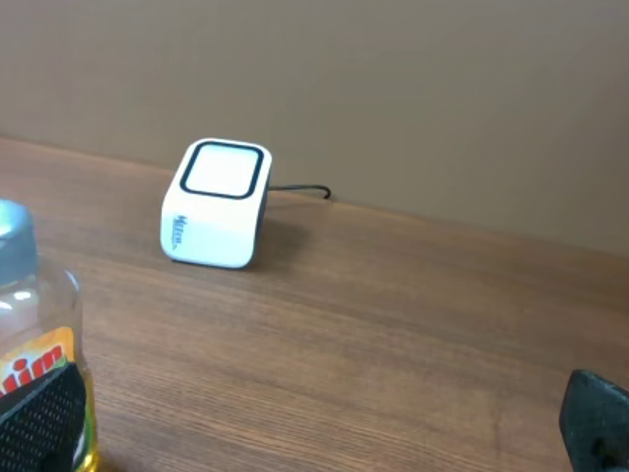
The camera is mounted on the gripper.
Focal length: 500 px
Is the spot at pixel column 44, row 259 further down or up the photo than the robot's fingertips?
up
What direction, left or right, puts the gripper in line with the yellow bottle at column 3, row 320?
left
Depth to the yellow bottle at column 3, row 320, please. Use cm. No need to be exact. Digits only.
20
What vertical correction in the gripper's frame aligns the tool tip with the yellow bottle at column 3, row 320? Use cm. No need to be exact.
down: 5
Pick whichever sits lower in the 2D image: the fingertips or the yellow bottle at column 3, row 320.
the fingertips
